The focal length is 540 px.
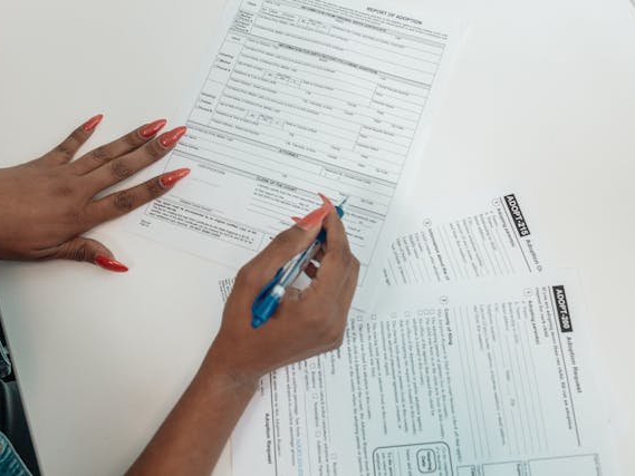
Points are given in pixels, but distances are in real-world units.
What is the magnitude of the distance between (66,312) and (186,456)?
228 millimetres

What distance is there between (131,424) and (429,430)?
0.32 meters

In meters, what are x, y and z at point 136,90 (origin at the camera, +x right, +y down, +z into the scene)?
(-0.24, -0.19, 0.72)

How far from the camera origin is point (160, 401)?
603 millimetres

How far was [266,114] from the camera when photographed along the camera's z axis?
684 mm

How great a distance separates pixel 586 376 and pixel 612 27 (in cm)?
42

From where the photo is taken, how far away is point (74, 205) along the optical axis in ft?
2.16

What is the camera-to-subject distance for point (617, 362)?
571 mm

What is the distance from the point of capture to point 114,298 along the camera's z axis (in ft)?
2.10

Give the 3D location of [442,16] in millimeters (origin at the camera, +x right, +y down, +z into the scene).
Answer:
(159, -282, 687)

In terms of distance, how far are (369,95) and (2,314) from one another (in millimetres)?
505

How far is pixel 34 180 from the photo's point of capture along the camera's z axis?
669 millimetres

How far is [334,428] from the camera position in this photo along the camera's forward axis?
581 mm

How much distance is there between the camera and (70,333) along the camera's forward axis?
0.63 metres

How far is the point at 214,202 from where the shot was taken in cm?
66

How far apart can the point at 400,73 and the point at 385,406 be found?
0.40 metres

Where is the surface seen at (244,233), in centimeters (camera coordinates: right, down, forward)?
(-9, -1, 65)

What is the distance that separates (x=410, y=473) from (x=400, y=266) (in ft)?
0.72
